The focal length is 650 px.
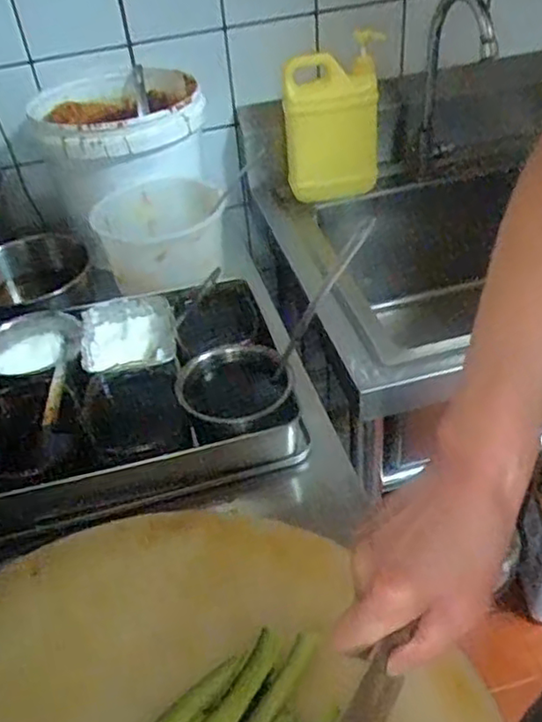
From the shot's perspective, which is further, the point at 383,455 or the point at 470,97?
the point at 470,97

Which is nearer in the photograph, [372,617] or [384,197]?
[372,617]

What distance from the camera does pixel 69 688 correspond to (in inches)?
17.72

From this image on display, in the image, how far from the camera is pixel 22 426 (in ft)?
2.193

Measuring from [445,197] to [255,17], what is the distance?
438mm

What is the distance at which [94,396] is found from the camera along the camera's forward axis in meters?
0.697

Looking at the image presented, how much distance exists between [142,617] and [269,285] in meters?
0.863

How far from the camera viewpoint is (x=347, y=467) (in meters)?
0.908

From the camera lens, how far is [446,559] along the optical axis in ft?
1.136

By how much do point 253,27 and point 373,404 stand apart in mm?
675

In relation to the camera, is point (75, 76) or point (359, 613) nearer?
point (359, 613)

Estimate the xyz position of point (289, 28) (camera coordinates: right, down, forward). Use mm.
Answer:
(30, -527, 1064)

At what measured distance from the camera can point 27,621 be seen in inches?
19.10

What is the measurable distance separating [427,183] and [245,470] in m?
0.712

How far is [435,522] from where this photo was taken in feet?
1.161

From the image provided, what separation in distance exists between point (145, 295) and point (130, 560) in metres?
0.399

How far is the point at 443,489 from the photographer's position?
363mm

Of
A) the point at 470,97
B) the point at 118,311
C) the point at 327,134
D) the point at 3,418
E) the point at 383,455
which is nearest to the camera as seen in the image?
the point at 3,418

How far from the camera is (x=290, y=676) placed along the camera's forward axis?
0.431 metres

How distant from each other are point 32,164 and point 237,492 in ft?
2.484

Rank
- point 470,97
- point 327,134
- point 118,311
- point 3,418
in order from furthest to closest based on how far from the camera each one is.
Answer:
point 470,97, point 327,134, point 118,311, point 3,418

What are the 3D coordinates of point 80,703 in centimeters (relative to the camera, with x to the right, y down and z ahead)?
(-13.2, 23.8, 44.2)

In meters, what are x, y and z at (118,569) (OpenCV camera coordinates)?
(-0.120, 0.164, 0.507)
